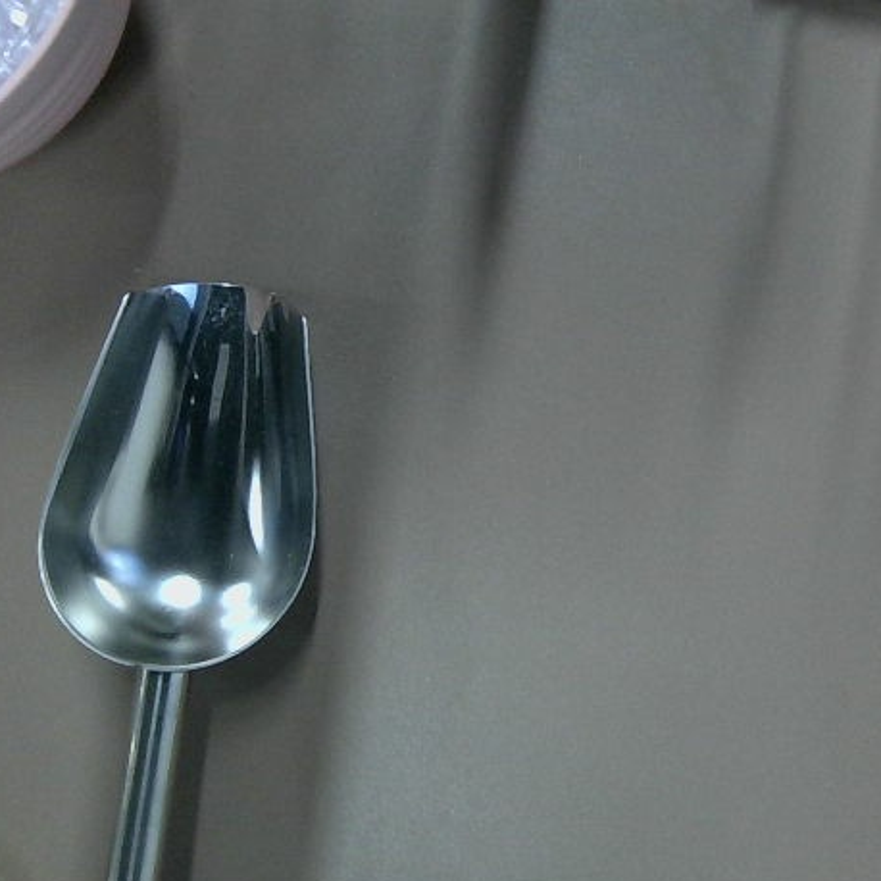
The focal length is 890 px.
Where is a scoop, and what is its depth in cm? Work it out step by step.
Pixel: (183, 472)
Edges: (49, 603), (295, 603)
Apparent span = 295 - 49 = 246 px
Actual span ≈ 8.6 cm
Distance from the camera = focal length * actual span / apparent span = 890 * 8.6 / 246 = 31.1 cm
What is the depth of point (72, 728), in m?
0.36
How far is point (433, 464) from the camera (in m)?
0.36
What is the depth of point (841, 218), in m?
0.36
